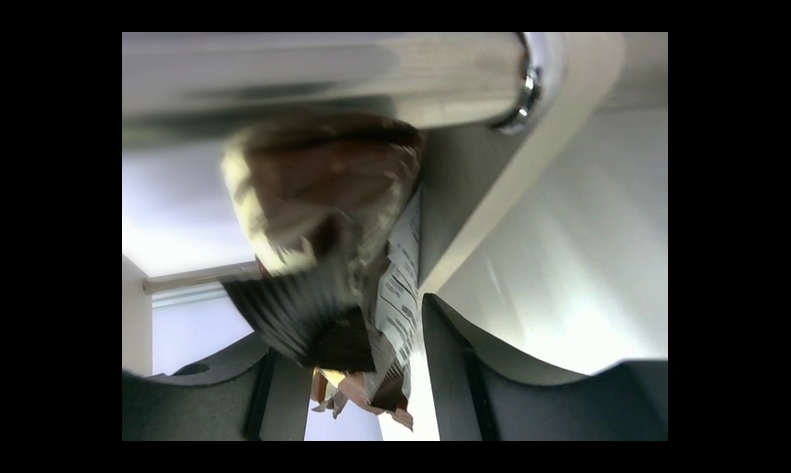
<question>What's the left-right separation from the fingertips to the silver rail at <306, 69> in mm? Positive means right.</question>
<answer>-12</answer>
